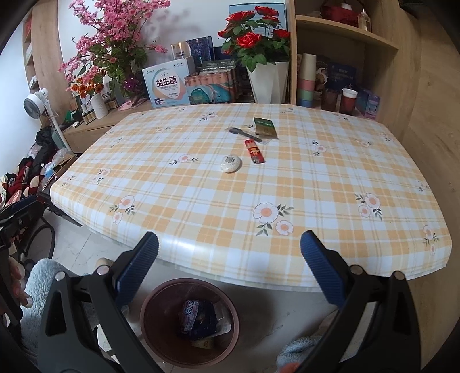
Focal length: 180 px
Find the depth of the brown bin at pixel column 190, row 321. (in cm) 43.2 centimeters.
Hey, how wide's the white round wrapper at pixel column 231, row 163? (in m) 0.042 meters wide.
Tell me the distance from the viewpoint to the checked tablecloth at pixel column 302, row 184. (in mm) Depth: 306 millimeters.
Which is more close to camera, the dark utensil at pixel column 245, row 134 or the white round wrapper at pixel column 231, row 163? The white round wrapper, I think.
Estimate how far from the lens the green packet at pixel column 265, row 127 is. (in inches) 17.4 inches.
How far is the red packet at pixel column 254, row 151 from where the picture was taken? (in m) Somewhere near 0.373 meters.
